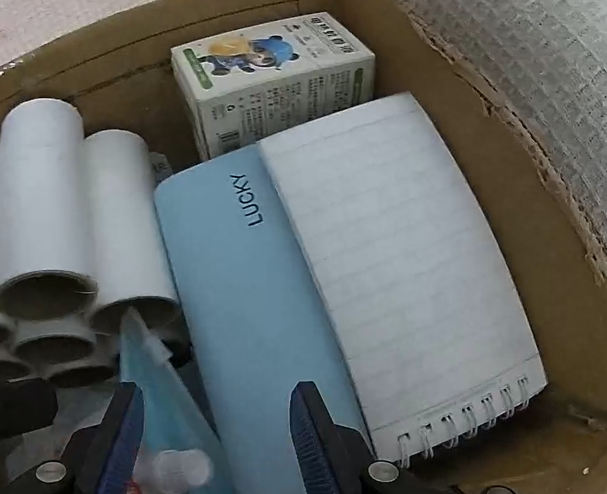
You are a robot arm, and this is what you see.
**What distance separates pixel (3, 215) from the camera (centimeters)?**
13.5

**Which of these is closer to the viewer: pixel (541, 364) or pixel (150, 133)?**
pixel (541, 364)

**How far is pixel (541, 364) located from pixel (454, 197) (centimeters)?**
7.1

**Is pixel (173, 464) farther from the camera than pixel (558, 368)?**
yes

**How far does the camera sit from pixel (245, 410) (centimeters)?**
14.3

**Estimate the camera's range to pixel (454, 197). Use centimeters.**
15.2

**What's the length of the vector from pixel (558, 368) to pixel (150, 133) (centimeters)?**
22.2

